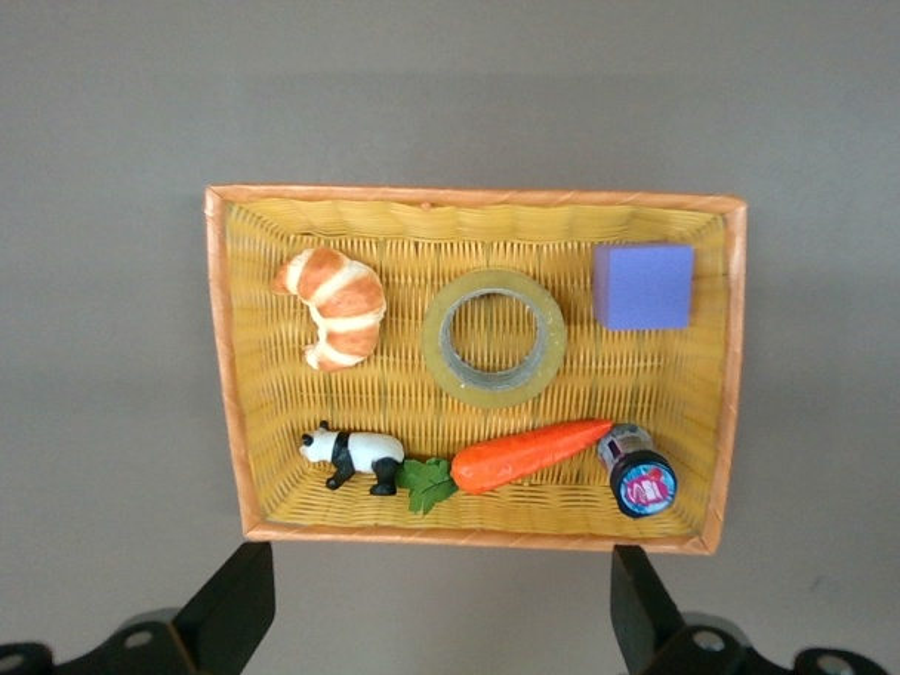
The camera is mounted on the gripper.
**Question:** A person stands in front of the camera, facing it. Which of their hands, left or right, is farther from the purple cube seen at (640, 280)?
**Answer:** right

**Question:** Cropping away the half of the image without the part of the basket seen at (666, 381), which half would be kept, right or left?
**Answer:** right

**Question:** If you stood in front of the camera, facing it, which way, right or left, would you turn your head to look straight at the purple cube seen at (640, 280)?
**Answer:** left

